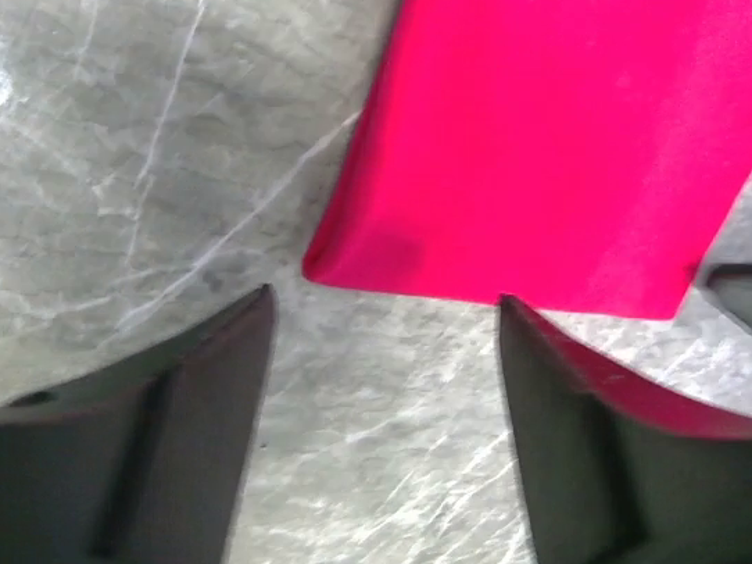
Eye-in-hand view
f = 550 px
Given the gripper's current pointing direction, how far ahead of the fingertips is the red cloth at (597, 61)? Answer in cm.
approximately 10.0 cm

teleop check: sideways distance from claw to the red cloth at (597, 61)? Answer in cm.
right: 7.6 cm

